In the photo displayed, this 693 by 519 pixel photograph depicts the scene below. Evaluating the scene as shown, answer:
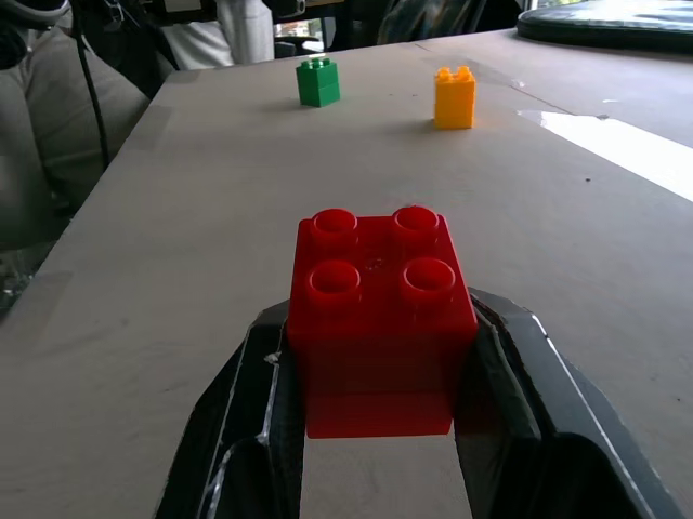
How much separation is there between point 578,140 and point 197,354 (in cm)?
29.3

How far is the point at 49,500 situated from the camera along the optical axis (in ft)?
0.415

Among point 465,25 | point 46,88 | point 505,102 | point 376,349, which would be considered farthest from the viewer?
point 465,25

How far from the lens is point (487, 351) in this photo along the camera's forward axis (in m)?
0.066

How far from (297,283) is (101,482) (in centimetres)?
10.5

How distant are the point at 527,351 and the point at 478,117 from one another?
1.113 feet

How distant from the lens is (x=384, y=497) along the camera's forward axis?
114 millimetres

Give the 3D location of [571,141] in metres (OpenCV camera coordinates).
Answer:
(0.166, -0.086, 0.304)

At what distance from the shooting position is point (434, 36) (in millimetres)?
999

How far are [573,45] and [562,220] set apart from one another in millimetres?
514

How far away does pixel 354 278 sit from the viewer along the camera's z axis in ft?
0.240

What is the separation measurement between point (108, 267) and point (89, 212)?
0.082 meters

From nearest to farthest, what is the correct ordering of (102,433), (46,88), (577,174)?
(102,433), (577,174), (46,88)

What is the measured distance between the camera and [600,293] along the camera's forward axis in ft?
0.567

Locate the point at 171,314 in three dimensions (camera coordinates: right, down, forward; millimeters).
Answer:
(-75, 24, 191)

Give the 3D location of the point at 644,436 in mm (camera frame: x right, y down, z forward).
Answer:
(89, 51, 123)

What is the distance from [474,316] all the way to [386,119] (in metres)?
0.333

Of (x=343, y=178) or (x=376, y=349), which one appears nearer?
(x=376, y=349)

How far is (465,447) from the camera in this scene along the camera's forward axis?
2.84 inches

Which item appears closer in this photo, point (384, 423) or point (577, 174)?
point (384, 423)

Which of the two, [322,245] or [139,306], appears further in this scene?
[139,306]

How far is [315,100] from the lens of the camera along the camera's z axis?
1.403 feet

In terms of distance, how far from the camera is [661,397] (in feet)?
0.435
